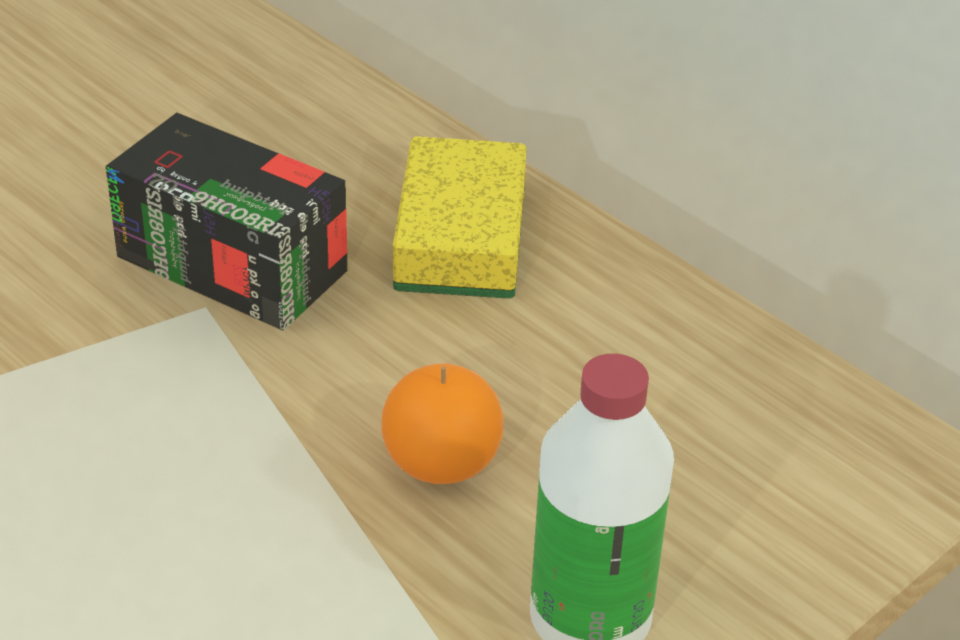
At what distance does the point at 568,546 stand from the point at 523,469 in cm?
14.8

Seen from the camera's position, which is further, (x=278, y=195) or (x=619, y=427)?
(x=278, y=195)

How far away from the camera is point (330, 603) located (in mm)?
933

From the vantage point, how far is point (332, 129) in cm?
124.6

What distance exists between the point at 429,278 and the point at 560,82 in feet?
0.922

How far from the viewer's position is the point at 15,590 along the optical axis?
934 millimetres

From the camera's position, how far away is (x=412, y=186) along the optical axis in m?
1.140

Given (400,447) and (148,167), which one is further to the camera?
(148,167)

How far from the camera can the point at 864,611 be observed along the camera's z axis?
0.940 meters

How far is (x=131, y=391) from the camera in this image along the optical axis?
104.6 centimetres

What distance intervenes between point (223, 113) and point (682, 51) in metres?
0.312

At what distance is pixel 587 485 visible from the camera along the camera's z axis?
32.98 inches

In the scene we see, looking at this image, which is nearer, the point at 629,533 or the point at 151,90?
the point at 629,533

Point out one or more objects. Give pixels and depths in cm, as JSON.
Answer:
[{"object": "sponge", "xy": [460, 218], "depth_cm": 111.7}, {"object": "bottle", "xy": [601, 510], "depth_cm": 84.1}]

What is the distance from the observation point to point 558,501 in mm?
852

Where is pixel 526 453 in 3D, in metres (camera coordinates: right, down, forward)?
(0.026, 0.074, 1.019)

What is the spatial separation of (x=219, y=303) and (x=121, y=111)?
21.7 cm

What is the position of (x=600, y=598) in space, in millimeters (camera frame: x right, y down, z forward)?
(57, 133, 881)
